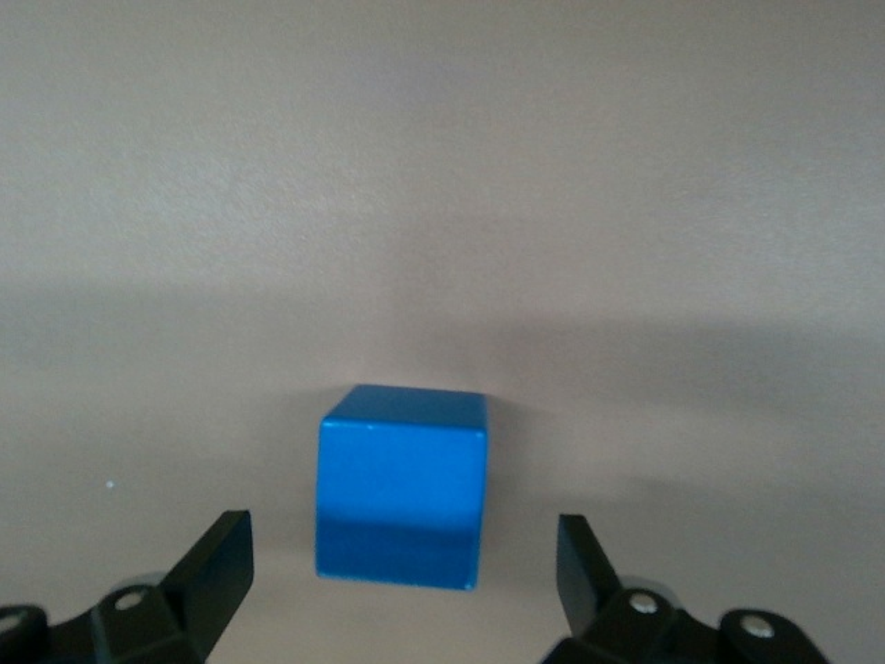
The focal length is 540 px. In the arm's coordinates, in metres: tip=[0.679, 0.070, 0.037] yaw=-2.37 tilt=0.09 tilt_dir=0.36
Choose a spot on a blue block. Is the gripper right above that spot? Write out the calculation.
Blue block: at (403, 484)
Where the gripper would land: (410, 528)
Error right in the image ~ -0.001 m
Error up in the image ~ 0.016 m
Image right, in the arm's axes = (cos(yaw), sin(yaw)) = (cos(-2.37), sin(-2.37)) = (-0.717, -0.697)
Image up, in the arm's axes = (-sin(yaw), cos(yaw)) = (0.697, -0.717)
Move = error right * image right + error up * image up = -0.001 * (-0.717, -0.697) + 0.016 * (0.697, -0.717) = (0.012, -0.011) m
Goal = tip + move = (0.679, 0.070) + (0.012, -0.011) = (0.691, 0.059) m
Distance to move = sqrt(0.012**2 + (-0.011)**2) = 0.016 m
Lined up (within 0.02 m)? 0.016 < 0.02, so yes
